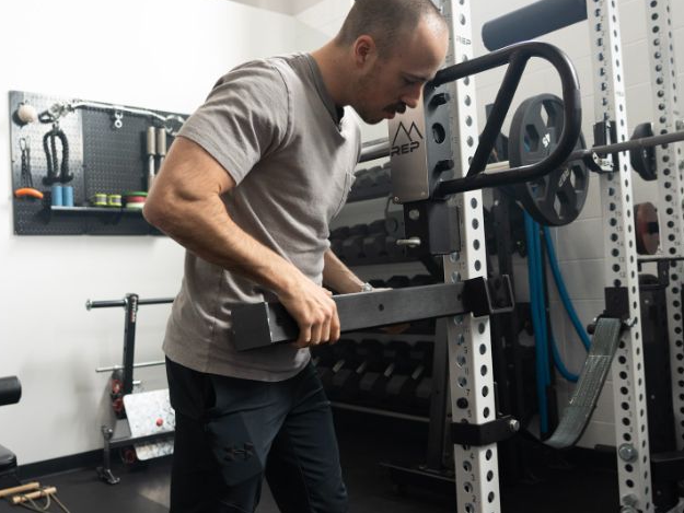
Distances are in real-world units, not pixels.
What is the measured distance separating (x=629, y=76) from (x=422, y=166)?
218cm

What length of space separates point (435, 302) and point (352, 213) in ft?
10.3

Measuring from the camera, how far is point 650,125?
2.29 m

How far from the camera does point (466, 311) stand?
1275 millimetres

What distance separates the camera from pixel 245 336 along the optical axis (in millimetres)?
936

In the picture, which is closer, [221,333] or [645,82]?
[221,333]

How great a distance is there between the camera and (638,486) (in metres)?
2.09

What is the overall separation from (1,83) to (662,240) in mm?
3267

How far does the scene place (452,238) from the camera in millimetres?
1309

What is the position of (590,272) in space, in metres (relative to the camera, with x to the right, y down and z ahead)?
(1.21, 0.08, 3.10)

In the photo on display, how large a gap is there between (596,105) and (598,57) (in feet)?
0.53

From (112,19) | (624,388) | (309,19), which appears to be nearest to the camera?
(624,388)

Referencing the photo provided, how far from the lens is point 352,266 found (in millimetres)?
3908

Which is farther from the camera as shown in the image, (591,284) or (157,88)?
(157,88)

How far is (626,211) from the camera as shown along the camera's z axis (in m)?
2.12

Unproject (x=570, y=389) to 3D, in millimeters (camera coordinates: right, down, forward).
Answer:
(1131, 661, 3133)

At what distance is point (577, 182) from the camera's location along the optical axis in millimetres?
2082

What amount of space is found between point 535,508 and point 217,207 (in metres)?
2.11

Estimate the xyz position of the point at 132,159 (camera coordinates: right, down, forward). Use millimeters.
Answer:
(-1277, -594, 3782)

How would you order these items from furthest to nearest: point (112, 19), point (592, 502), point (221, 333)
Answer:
point (112, 19) > point (592, 502) > point (221, 333)

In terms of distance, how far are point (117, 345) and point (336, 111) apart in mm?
2811

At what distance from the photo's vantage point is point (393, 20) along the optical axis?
118 cm

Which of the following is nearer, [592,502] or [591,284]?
[592,502]
